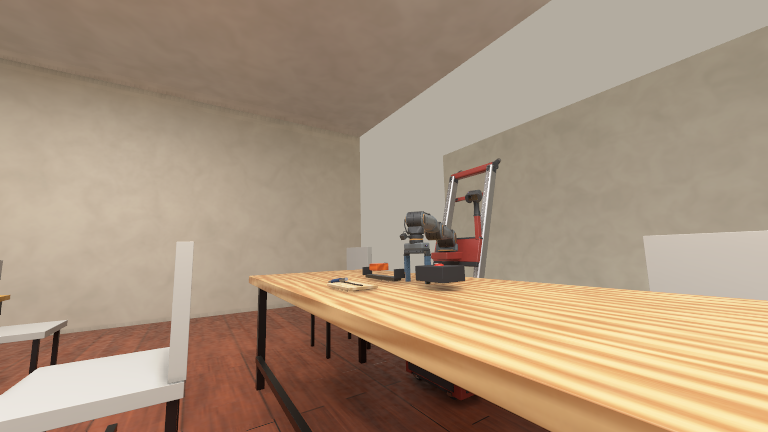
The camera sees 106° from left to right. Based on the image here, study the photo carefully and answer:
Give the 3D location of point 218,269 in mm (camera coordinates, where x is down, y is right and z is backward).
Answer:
(820, -2536, -4459)

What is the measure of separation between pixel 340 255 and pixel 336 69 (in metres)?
3.21

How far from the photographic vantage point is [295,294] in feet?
3.71

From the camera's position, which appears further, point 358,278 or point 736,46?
point 736,46

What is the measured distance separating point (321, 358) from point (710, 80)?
5912 mm

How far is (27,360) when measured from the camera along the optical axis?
2613mm

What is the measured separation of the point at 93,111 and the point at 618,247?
25.836ft

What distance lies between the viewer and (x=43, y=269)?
3.48m

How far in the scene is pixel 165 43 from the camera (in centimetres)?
330.5

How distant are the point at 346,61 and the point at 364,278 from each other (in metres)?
3.09

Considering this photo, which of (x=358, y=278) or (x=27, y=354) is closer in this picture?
(x=358, y=278)

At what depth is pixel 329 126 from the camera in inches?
219.49

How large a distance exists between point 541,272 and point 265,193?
5322 millimetres

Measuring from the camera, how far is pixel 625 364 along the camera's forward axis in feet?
1.24

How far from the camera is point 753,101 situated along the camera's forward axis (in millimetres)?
3566

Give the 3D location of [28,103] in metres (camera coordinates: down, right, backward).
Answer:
(-1.379, -4.356, -3.566)

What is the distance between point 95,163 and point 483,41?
16.918 feet

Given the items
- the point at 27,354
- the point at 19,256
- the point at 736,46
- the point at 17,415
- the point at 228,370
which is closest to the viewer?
the point at 17,415

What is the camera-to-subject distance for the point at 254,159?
4.93 meters

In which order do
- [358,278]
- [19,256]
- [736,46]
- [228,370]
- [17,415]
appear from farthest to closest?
1. [736,46]
2. [19,256]
3. [228,370]
4. [358,278]
5. [17,415]

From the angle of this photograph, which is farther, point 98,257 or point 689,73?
point 689,73

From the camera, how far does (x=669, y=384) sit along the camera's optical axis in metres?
0.32

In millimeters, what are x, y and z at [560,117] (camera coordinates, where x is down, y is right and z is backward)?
(-1852, 3319, -5473)
